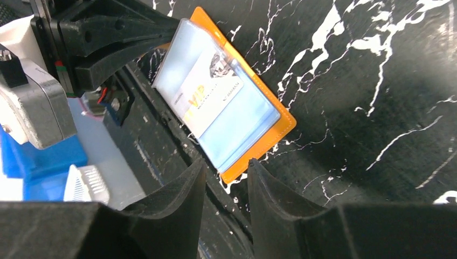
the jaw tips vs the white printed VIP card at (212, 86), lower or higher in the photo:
lower
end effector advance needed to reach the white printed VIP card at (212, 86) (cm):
9.6
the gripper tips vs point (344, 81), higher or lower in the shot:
lower
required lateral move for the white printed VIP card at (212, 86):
left
